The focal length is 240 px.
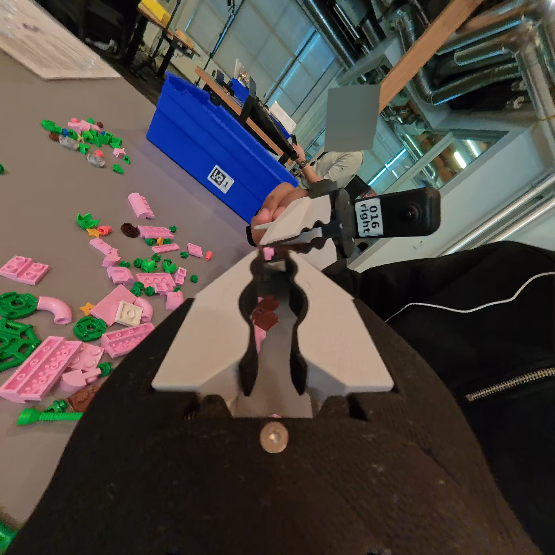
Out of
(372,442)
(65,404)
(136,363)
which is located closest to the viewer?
(372,442)

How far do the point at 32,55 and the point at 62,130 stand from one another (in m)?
0.18

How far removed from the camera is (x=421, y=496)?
43mm

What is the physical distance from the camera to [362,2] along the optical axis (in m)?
3.66

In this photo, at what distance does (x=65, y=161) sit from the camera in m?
0.23

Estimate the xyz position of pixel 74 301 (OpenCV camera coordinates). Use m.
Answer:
(-0.134, 0.016, 0.158)

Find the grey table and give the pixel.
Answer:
[56, 188]

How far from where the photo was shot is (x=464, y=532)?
3.9cm

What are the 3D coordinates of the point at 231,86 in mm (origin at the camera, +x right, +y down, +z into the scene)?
(-388, -1606, 1976)

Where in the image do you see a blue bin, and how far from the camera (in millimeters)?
(209, 151), 397 millimeters

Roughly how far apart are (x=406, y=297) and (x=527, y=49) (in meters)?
2.84

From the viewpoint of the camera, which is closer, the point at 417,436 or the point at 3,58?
the point at 417,436

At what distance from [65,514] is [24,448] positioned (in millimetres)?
101

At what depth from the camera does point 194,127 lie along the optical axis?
378 millimetres

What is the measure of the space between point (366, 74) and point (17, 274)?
19.860 ft

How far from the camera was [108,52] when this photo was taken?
1.74m

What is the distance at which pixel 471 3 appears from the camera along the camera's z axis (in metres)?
1.98

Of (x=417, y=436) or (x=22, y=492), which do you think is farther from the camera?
(x=22, y=492)

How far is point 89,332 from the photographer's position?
0.15 metres
